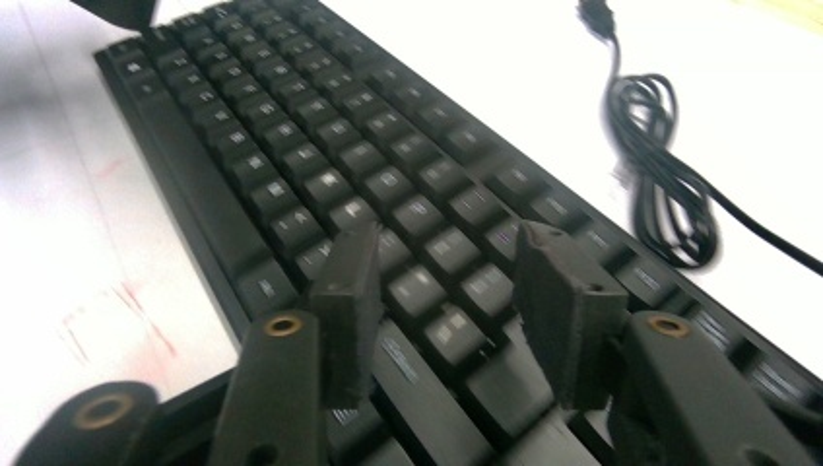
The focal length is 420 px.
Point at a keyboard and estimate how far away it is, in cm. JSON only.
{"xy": [303, 140], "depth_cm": 17.9}
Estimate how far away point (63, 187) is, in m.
0.20
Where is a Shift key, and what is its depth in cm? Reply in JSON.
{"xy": [418, 402], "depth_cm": 11.6}
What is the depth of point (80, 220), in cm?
18.4
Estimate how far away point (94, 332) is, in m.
0.15
